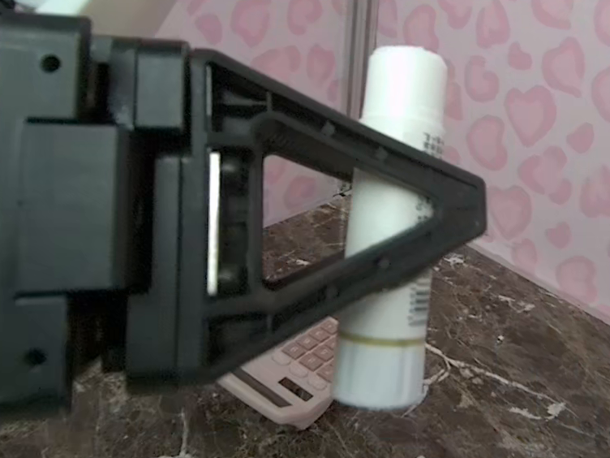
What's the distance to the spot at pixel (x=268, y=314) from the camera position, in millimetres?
Its depth is about 126 mm.
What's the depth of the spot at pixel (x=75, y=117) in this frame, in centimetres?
It's 10 cm away.
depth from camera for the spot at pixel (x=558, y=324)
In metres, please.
0.59 m or so.
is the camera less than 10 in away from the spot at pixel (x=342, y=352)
yes
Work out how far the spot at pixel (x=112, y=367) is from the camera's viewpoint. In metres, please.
About 0.13 m.
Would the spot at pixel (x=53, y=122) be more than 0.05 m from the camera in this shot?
yes
